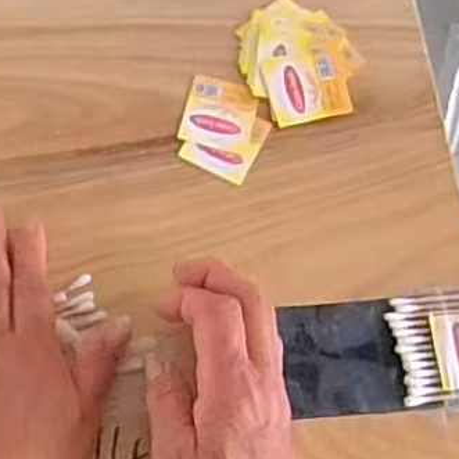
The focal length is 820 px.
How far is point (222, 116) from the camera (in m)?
0.47
